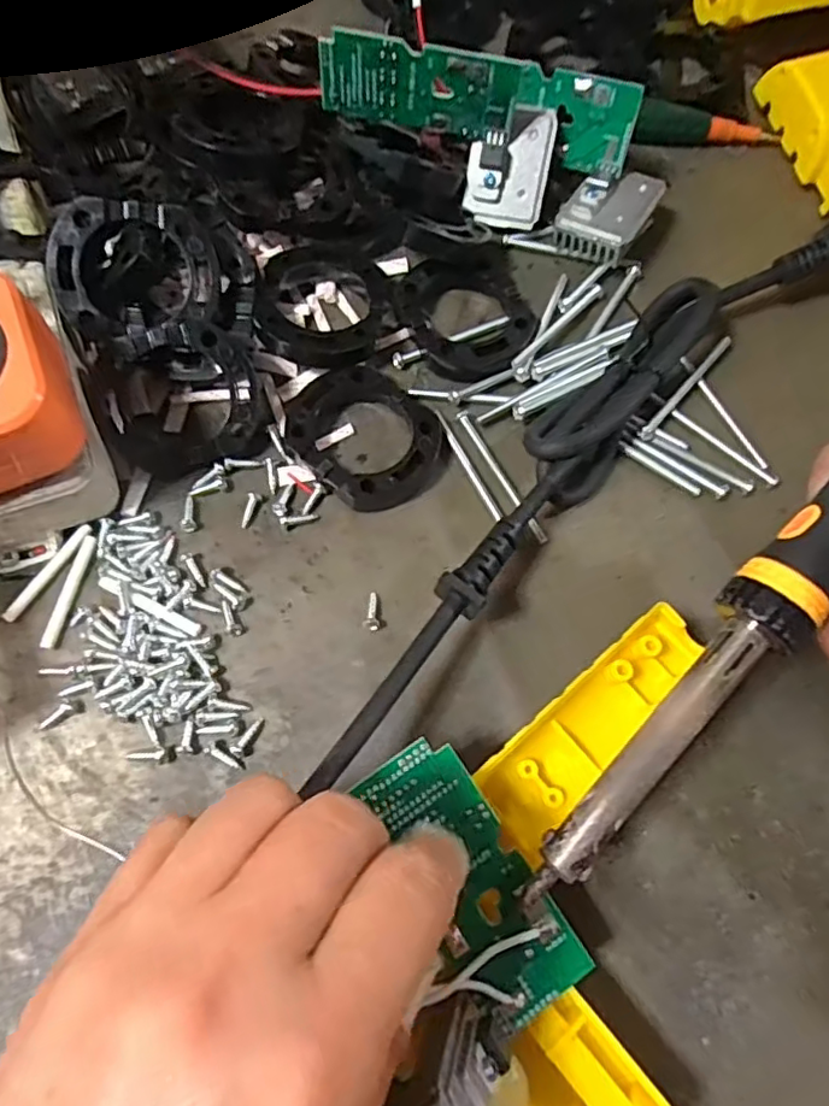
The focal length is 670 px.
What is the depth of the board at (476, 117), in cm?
27.4
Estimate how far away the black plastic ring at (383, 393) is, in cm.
26.0
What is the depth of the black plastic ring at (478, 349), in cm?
27.7
